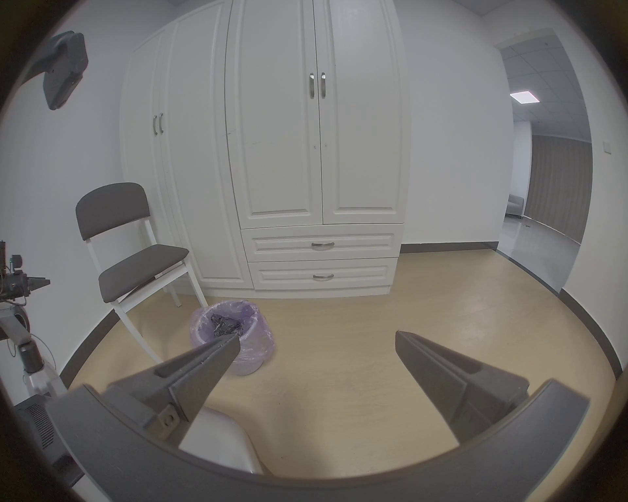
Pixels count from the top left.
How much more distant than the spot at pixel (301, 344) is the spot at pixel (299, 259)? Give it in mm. Approximately 156 millimeters.
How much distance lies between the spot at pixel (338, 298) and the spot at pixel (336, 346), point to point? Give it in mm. Approximately 322 millimeters.
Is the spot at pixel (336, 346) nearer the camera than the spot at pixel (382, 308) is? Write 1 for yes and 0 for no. 1
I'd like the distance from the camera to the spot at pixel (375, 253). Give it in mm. Approximately 829 millimeters.
